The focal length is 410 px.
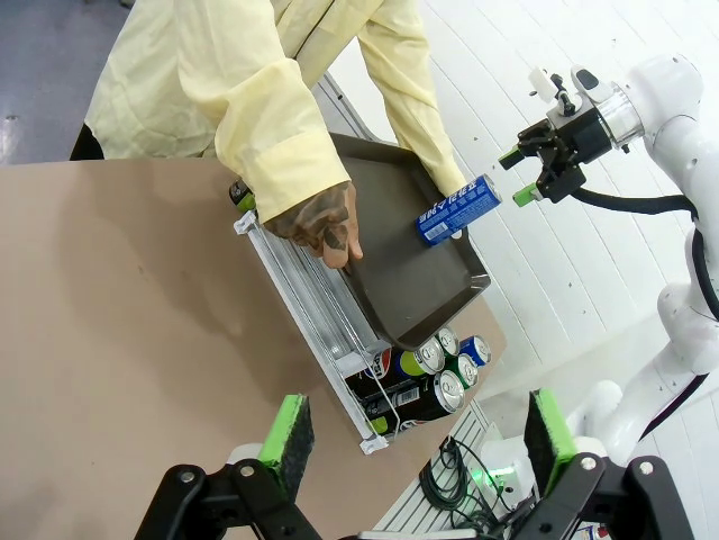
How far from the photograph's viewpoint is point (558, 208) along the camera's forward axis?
1740mm

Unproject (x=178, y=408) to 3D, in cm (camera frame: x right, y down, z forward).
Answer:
(-19.0, 14.1, 38.5)

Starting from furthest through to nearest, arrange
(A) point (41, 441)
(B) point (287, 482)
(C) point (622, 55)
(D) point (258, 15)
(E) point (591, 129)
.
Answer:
(C) point (622, 55) > (E) point (591, 129) > (D) point (258, 15) > (A) point (41, 441) > (B) point (287, 482)

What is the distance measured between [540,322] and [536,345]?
12.8cm

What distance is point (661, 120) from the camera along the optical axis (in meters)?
0.405

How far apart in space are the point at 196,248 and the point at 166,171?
127 mm

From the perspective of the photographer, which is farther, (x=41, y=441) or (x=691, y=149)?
(x=691, y=149)

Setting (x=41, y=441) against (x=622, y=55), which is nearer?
(x=41, y=441)

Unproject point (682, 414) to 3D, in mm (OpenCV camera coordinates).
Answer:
(1593, 687, 1463)

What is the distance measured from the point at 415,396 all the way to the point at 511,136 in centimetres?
167.8

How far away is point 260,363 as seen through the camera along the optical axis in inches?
19.26

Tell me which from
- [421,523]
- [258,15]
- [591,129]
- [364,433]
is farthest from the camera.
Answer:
[421,523]

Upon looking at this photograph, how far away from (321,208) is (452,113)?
5.948ft

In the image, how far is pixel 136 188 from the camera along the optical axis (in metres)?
0.470

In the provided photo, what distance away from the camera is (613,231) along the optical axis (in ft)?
5.260

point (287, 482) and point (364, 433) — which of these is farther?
point (364, 433)

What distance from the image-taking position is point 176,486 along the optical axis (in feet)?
0.287

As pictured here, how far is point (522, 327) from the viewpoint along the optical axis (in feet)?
6.425

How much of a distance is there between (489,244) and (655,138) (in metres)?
1.578

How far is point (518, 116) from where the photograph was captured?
1.758m

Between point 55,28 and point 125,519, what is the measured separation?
2.445m

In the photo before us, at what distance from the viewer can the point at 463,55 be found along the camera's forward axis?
183.3 cm

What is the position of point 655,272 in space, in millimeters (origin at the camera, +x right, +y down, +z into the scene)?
(1351, -10, 1513)
